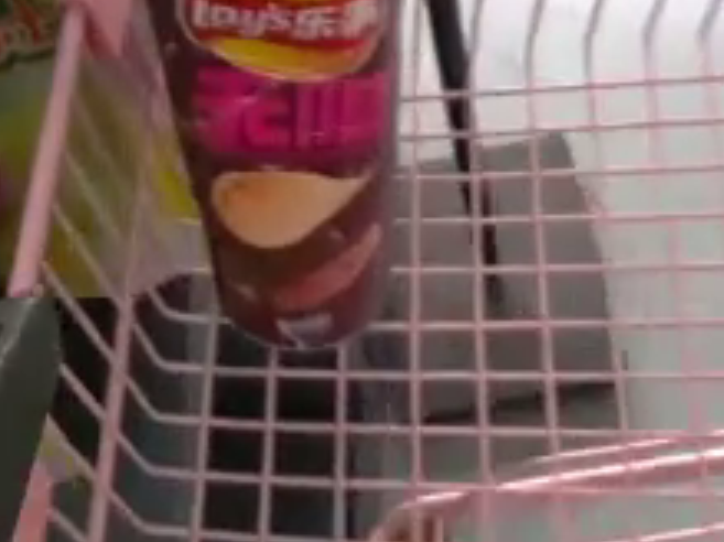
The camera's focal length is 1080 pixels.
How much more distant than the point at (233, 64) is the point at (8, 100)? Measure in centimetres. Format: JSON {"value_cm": 19.8}
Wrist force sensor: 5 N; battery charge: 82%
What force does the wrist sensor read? 5 N
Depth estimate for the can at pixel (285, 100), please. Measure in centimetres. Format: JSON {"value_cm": 30.5}
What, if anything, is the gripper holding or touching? No gripper can be clearly made out in the photo, so it's not possible to tell whether it is holding anything.
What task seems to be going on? Putting snacks into or taking them out of a basket
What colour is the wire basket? The wire basket is pink.
